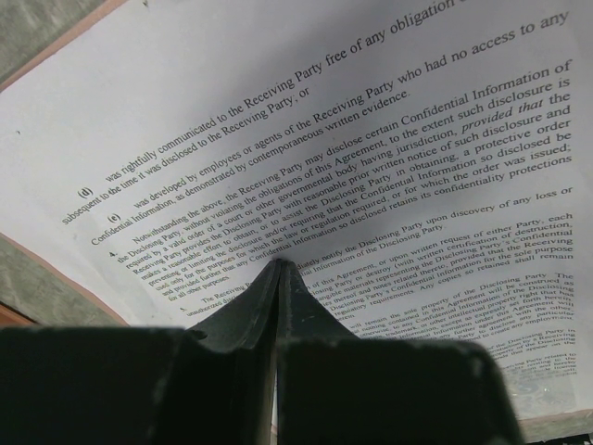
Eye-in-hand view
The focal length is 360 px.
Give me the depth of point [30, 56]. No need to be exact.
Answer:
Looks like 0.10 m.
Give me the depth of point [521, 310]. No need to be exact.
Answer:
Looks like 0.17 m.
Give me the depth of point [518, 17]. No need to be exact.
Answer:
Looks like 0.09 m.
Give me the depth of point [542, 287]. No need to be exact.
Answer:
Looks like 0.16 m.
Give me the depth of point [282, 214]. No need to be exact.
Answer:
Looks like 0.13 m.
